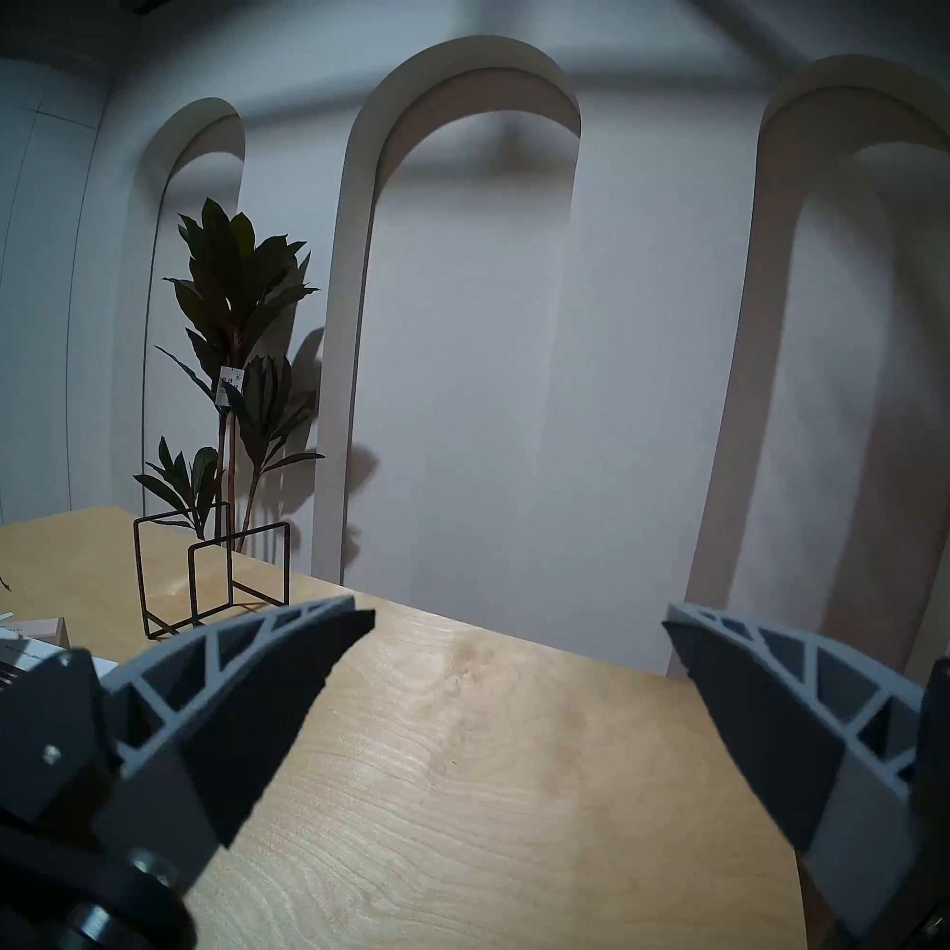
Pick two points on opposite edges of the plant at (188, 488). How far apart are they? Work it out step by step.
Actual span ≈ 26.2 cm
Edges: (139, 474), (216, 496)
Span in pixels = √((216 - 139)² + (496 - 474)²) = 80 px
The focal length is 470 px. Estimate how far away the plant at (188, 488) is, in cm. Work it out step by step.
Distance = focal length · actual span / span in pixels = 470 · 26.2 / 80 = 153.9 cm
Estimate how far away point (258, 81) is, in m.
1.51
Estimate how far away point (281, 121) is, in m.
1.50
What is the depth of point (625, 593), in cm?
137.8
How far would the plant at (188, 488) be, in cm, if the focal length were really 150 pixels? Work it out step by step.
Distance = focal length · actual span / span in pixels = 150 · 26.2 / 80 = 49.1 cm
